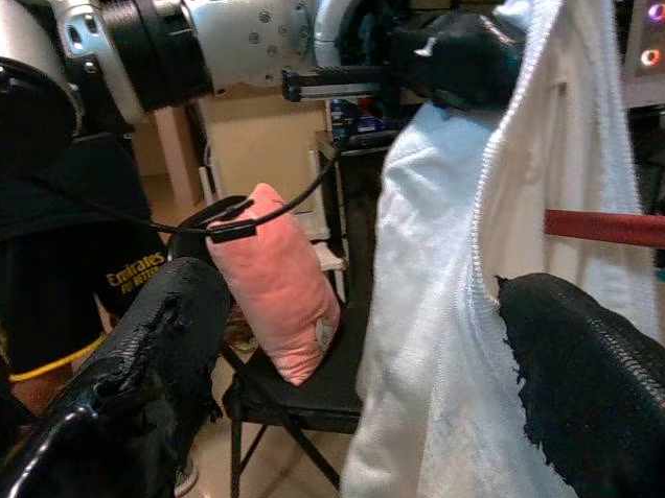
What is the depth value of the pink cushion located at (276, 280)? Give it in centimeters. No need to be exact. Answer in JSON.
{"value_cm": 81}
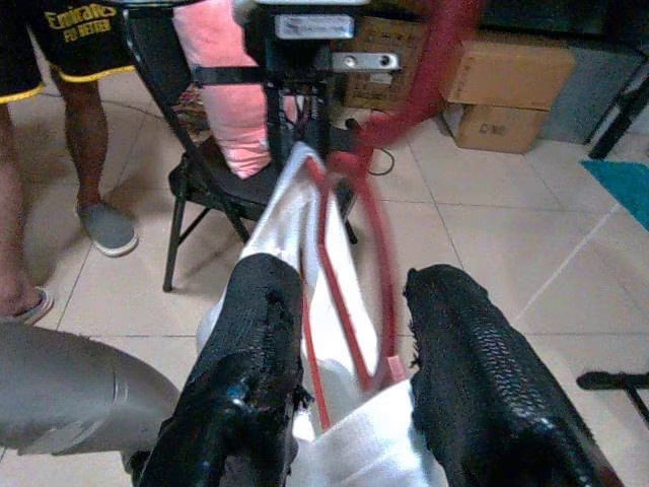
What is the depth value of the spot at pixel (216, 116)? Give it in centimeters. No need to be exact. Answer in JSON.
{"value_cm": 79}
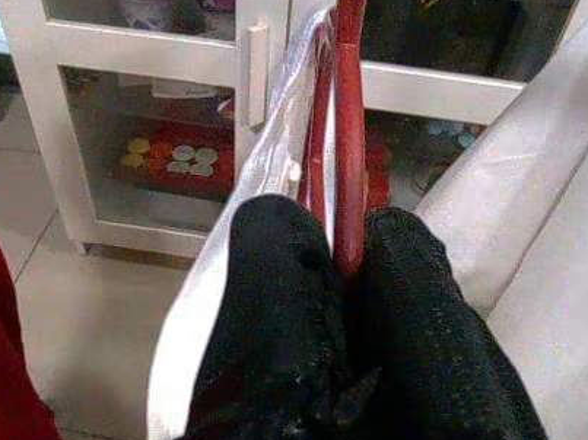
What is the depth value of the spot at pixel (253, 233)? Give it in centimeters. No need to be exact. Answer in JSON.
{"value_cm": 8}
